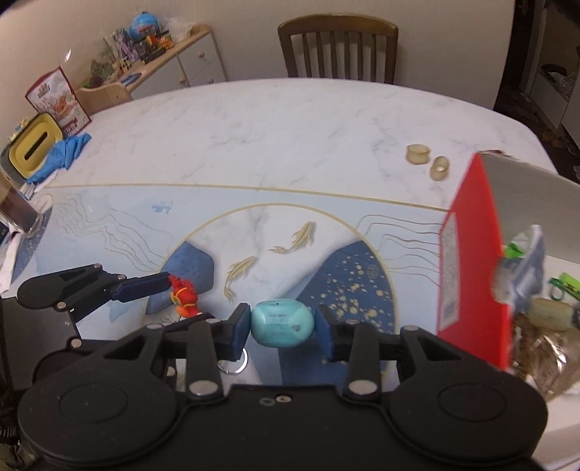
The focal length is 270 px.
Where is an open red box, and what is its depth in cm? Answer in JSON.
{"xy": [471, 254], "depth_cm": 15.9}
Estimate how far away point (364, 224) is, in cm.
27.1
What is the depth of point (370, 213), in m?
0.277
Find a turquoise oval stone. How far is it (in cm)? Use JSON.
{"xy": [282, 322], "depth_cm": 12.2}
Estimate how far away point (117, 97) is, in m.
0.598
